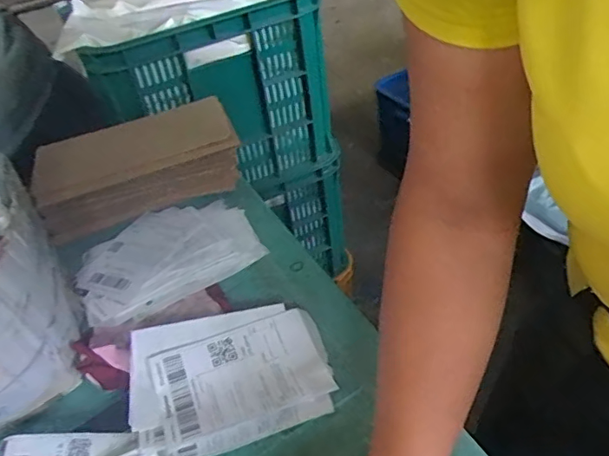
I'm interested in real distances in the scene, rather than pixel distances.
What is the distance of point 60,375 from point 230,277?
0.196 meters

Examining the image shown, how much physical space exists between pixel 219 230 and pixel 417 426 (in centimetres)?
37.8

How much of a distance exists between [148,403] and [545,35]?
16.60 inches

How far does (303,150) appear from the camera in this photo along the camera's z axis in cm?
91.7

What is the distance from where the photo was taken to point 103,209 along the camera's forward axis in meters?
0.665

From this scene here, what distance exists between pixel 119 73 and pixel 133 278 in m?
0.306

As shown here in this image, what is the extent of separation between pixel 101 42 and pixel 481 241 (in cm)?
55.1

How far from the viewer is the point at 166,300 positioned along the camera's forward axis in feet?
1.867

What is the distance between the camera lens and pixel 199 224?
0.647 metres

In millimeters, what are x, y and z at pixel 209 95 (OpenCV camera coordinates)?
(-139, -193, 759)

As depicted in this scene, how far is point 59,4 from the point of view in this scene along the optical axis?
0.836m

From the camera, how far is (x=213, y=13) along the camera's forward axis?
0.721m

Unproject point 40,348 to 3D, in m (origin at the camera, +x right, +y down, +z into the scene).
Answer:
(-0.238, 0.109, 0.469)

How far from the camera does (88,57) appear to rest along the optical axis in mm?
681

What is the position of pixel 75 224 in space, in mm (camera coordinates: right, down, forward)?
(-291, -4, 660)

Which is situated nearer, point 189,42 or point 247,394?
point 247,394

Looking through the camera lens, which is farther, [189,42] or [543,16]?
[189,42]

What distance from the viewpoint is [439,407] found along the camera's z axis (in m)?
0.331

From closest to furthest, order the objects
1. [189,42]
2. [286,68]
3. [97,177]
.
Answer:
[97,177]
[189,42]
[286,68]

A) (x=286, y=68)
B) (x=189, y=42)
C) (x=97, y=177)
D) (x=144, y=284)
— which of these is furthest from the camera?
(x=286, y=68)

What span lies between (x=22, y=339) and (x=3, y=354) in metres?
0.020

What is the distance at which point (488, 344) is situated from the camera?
341mm

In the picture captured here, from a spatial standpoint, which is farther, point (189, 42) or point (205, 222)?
point (189, 42)
